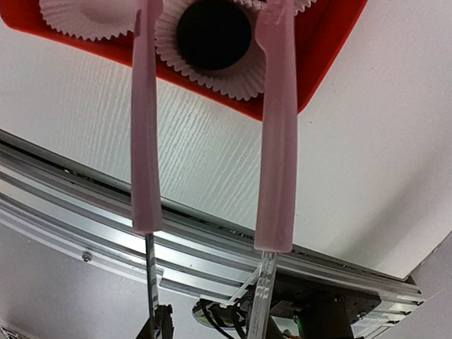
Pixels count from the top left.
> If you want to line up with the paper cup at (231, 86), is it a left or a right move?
Right
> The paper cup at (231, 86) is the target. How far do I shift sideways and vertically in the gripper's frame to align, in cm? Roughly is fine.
2 centimetres right, then 7 centimetres up
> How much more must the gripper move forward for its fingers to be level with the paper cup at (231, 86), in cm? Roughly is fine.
10 centimetres
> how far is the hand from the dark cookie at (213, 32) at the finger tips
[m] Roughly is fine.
0.15 metres
